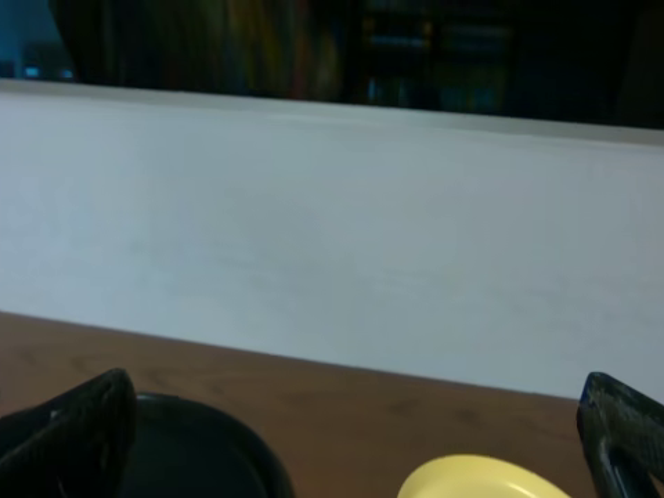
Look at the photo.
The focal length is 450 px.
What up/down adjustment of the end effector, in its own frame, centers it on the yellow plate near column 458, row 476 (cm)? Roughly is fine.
31 centimetres down
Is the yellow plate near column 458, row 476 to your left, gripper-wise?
nope
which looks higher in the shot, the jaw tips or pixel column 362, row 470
the jaw tips
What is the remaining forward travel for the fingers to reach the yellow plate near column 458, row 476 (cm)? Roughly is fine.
23 centimetres
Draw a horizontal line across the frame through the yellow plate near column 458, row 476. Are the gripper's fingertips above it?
yep
